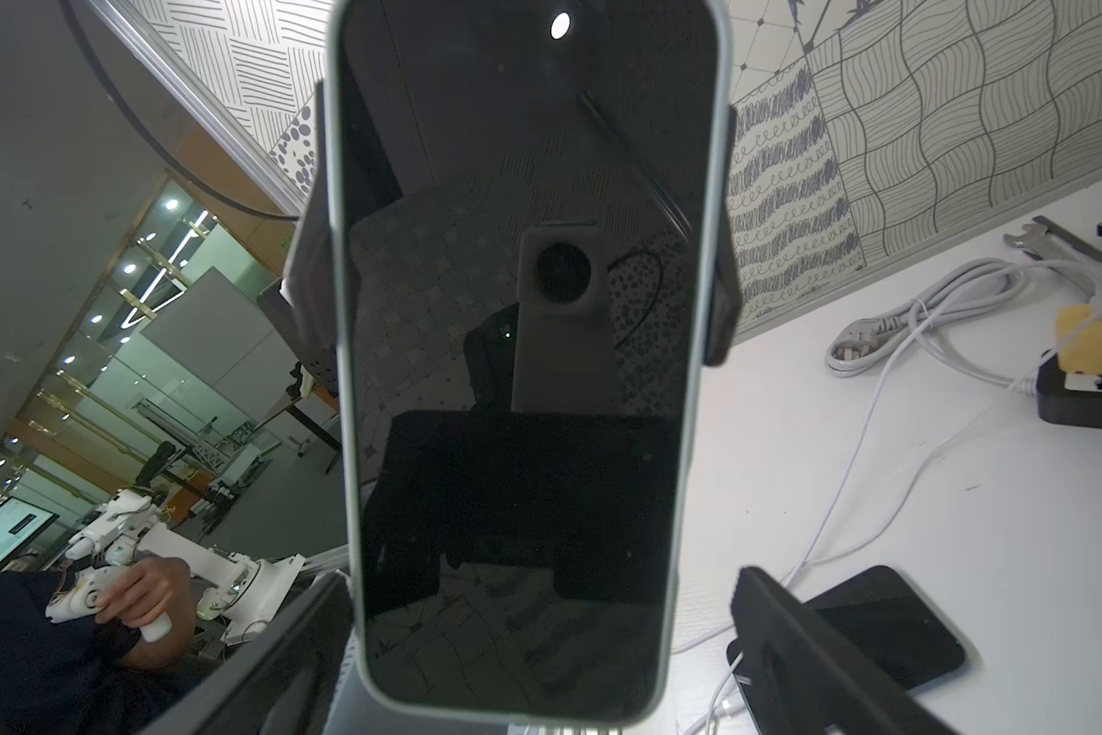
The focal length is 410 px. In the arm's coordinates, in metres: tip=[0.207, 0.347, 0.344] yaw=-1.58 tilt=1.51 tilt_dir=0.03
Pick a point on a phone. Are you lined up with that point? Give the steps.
Phone: pixel (529, 123)
Spot straight below the gripper: (541, 593)
Offset right in the picture ≈ 0.047 m, after correcting for the viewing angle (in raw pixels, the point is left of the landing spot)
Offset up in the picture ≈ 0.029 m
Picture right, in the arm's axes = (cos(yaw), sin(yaw)) = (cos(-1.58), sin(-1.58)) = (-0.009, -1.000)
Picture up, in the arm's axes = (-sin(yaw), cos(yaw)) = (1.000, -0.009)
Move = offset right × picture right + offset up × picture up = 0.047 × (-0.009, -1.000) + 0.029 × (1.000, -0.009) = (0.029, -0.047) m
New position = tip + move = (0.207, 0.347) + (0.029, -0.047) = (0.236, 0.300) m
Length of the move = √(0.029² + (-0.047)²) = 0.055 m
Lined up (within 0.02 m)? 0.055 ≥ 0.02, so no
